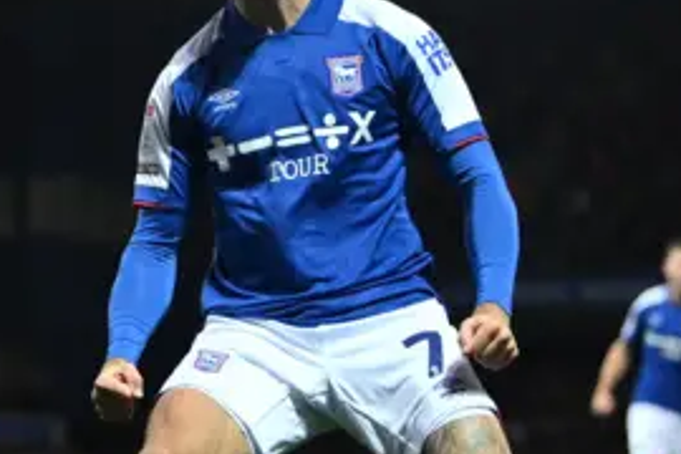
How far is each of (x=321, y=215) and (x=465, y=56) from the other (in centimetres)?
3456

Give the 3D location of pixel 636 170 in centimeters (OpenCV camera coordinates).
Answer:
(477, -91, 3916)

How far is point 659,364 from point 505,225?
11.3m

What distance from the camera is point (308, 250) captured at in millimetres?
6188

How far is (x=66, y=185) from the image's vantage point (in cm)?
4231

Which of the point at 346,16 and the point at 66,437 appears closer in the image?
the point at 346,16

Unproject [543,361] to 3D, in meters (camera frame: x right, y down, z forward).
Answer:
(3.46, 2.30, 41.33)

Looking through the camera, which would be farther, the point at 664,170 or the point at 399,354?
the point at 664,170

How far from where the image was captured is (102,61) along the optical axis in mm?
41814

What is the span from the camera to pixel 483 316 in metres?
5.78

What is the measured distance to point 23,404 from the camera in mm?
41248

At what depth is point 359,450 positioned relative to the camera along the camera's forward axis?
41316 millimetres

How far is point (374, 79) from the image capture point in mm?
6238

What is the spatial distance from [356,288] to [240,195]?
39 centimetres

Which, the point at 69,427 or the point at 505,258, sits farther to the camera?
the point at 69,427

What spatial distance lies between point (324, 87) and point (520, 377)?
115ft

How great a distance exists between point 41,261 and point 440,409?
37.0m

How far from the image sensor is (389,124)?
6.28 m

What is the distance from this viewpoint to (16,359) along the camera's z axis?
42549mm

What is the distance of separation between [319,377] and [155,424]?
431 mm

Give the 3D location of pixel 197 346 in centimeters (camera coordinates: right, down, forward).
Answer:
(-37, 31, 624)
